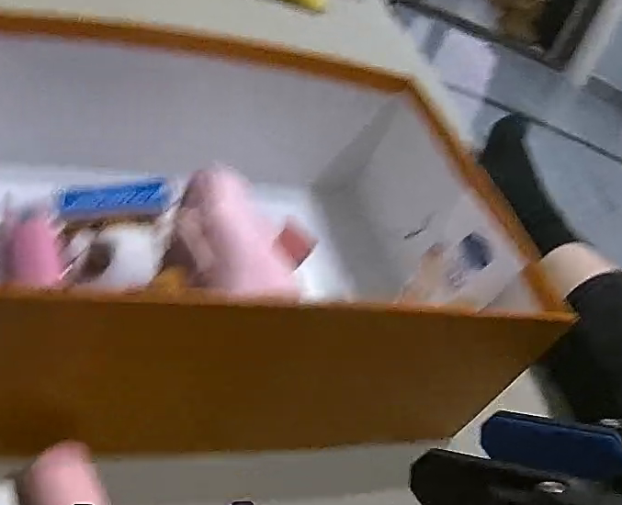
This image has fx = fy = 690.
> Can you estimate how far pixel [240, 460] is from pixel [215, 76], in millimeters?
Around 216 mm.
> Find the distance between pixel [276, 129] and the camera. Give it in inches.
Around 17.2 in.
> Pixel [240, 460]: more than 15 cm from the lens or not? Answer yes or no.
Yes.
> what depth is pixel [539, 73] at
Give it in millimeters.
Around 2619 mm.
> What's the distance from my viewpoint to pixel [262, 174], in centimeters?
Around 46.2 cm.
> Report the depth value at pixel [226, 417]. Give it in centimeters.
Around 28.9 cm.
